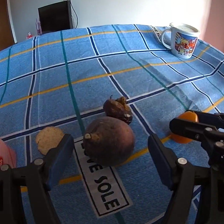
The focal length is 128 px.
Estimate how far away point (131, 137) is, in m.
0.110
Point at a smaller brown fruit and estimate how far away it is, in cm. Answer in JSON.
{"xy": [117, 109], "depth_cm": 13.9}
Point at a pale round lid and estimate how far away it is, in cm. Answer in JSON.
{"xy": [49, 140], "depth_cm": 11.2}
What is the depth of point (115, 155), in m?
0.100
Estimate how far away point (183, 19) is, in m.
0.739
